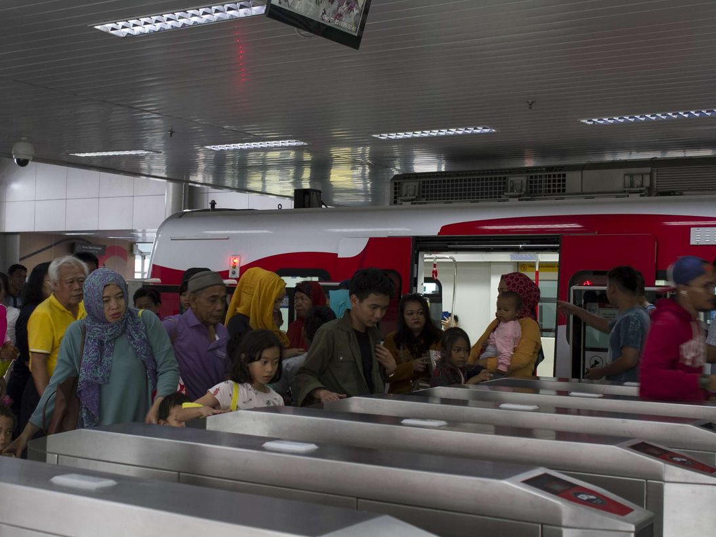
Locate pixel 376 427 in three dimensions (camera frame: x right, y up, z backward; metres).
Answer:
(0.06, -0.54, -3.00)

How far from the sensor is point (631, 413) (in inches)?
145

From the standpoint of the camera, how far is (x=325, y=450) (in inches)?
96.3

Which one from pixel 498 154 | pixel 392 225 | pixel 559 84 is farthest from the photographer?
pixel 498 154

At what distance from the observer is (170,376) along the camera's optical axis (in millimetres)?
4257

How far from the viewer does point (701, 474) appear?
2542 millimetres

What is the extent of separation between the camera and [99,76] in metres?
8.76

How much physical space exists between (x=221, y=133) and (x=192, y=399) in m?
7.04

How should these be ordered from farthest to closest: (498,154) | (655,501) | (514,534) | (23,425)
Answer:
(498,154), (23,425), (655,501), (514,534)

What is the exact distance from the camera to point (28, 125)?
1144 cm

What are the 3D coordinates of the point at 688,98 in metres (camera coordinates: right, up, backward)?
(3.34, 1.72, -8.91)

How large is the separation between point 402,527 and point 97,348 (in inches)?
113

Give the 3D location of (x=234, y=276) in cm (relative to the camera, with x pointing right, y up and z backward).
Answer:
(-159, -10, -1128)

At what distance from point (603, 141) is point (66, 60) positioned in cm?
668

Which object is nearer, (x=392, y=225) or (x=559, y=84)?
(x=559, y=84)

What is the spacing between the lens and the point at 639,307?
19.8 ft

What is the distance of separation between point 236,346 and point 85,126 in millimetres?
7776

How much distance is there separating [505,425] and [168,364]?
1.78m

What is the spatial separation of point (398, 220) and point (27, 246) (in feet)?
61.6

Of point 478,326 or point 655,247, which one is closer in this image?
point 655,247

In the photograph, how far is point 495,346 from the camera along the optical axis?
6536 mm

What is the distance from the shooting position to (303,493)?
7.62 feet

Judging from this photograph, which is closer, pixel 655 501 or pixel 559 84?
pixel 655 501
